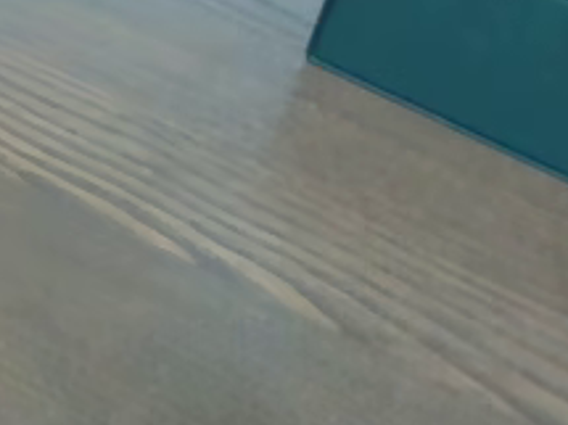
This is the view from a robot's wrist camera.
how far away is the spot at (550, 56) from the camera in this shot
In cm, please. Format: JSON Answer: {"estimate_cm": 43.1}
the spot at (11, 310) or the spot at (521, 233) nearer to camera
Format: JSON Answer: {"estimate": "spot at (11, 310)"}
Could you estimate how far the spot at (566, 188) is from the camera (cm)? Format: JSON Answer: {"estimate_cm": 45.9}
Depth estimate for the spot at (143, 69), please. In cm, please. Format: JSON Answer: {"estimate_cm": 42.3}
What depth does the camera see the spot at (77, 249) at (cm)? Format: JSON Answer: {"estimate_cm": 31.8}
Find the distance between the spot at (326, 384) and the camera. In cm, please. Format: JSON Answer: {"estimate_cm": 30.6}
